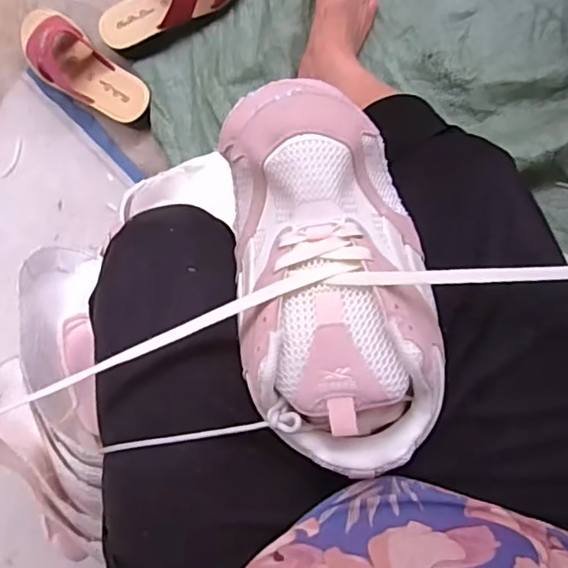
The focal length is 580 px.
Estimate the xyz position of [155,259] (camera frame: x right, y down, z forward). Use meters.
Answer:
(-0.083, -0.016, 0.376)

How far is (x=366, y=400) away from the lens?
0.339 m

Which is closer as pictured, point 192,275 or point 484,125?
point 192,275

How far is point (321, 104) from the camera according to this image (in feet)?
1.188

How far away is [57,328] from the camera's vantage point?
570mm

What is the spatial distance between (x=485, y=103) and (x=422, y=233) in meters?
0.397

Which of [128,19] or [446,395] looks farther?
[128,19]

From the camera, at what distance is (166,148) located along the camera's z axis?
30.20 inches

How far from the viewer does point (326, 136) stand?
1.171 feet

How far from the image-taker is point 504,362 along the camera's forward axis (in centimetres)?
36.7

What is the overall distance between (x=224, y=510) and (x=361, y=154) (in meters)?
0.238

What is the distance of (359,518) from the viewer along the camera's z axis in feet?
1.145

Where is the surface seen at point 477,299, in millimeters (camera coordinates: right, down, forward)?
(123, 10, 371)

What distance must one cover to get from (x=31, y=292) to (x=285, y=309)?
31.5 centimetres

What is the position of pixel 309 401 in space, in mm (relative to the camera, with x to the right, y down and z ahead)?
(15, 69, 342)

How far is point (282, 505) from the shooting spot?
0.363 meters

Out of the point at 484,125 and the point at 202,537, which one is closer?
the point at 202,537

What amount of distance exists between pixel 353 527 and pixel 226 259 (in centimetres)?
18.9

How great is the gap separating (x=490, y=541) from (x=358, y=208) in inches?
8.04

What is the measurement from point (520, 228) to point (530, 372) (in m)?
0.096

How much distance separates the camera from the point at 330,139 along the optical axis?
356 mm
